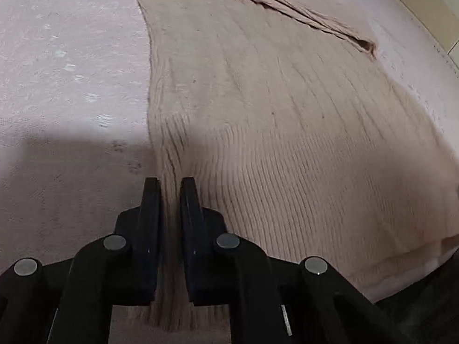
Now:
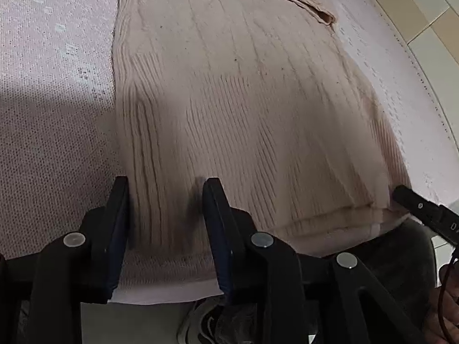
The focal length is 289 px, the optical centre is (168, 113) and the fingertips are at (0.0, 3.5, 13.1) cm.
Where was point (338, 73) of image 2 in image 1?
[386, 102]
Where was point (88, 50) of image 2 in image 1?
[122, 120]
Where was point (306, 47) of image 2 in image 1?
[350, 81]
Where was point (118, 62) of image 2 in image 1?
[154, 131]
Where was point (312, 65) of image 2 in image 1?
[357, 101]
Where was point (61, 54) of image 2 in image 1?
[94, 127]
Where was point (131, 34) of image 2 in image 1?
[165, 98]
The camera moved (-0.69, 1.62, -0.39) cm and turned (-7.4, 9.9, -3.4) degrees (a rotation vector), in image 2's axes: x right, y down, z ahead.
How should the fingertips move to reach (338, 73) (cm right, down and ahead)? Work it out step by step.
Match in image 1: (386, 102)
Lens distortion: too large to triangulate
Depth by eye: about 26.1 cm
Right of the camera: about 17.8 cm
Down from the camera: about -4.1 cm
From the fingertips = (right, down, depth) - fingertips = (17.8, -4.1, 26.1) - (0.0, 3.5, 13.1) = (17.8, -7.6, 13.0) cm
Would the fingertips close on that exact spot? no
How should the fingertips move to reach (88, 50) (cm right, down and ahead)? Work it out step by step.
Match in image 1: (122, 120)
Lens distortion: too large to triangulate
Depth by eye: about 15.0 cm
Right of the camera: about -4.3 cm
Down from the camera: about -3.4 cm
From the fingertips = (right, down, depth) - fingertips = (-4.3, -3.4, 15.0) - (0.0, 3.5, 13.1) = (-4.3, -6.9, 1.9) cm
Would the fingertips close on that exact spot? no
